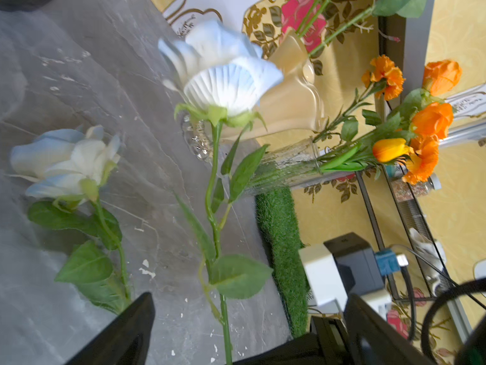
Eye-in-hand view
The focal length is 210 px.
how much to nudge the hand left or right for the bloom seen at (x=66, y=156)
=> 13.9 centimeters left.
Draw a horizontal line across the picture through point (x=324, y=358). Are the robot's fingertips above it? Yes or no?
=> Yes.
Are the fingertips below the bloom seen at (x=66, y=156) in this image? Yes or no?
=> Yes.
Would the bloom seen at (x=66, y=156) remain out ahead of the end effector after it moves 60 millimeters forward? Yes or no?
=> Yes.
